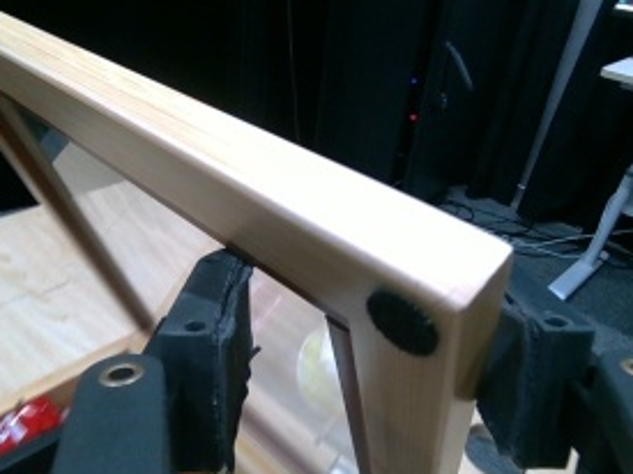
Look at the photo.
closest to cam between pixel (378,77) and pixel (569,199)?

pixel (378,77)

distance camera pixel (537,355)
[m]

0.07 m

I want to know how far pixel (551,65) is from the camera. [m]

1.84 m

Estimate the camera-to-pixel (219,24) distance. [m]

1.33 m

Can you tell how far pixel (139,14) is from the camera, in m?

1.16 m

